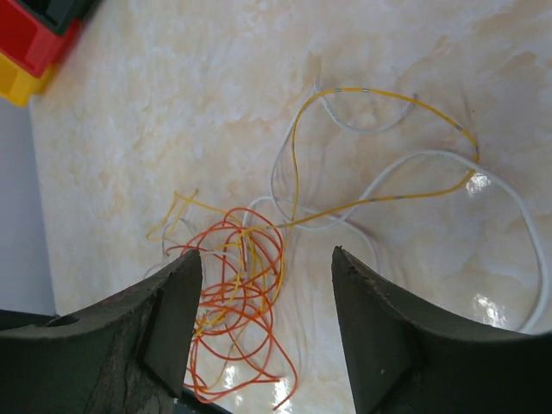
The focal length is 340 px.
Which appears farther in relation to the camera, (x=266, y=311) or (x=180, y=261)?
(x=266, y=311)

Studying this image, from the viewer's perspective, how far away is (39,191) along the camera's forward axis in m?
0.712

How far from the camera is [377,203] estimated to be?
0.644 feet

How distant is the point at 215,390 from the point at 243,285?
0.133 metres

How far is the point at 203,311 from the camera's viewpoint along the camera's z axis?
0.324 meters

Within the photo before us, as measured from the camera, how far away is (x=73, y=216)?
0.550 metres

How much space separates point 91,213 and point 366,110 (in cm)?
44.5

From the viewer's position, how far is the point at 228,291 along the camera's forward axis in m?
0.297

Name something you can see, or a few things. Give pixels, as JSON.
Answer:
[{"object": "white cable", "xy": [525, 216]}, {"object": "yellow cable", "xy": [379, 92]}]

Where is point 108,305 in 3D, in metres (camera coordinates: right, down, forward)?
(-0.042, 0.024, 0.084)

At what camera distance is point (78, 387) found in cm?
5.6

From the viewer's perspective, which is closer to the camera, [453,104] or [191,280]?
[191,280]

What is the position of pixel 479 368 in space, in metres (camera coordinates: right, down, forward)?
(0.030, 0.023, 0.049)

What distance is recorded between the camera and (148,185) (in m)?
0.372

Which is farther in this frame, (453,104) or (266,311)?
(266,311)

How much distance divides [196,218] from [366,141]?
183 mm

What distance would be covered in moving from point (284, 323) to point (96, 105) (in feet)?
1.265

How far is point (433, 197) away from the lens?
17.5 centimetres
